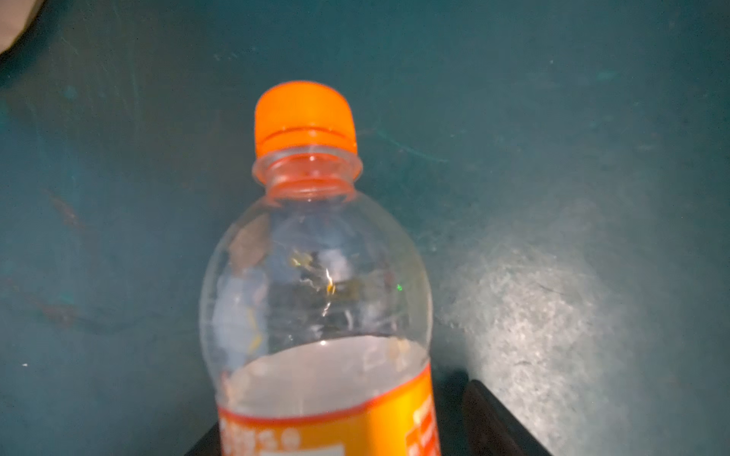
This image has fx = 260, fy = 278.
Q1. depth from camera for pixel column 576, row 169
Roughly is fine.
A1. around 9cm

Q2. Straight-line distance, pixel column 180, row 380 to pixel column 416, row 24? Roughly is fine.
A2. around 18cm

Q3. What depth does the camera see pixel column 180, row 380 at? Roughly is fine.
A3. around 12cm

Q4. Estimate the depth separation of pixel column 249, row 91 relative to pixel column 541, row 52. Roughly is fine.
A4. around 2cm

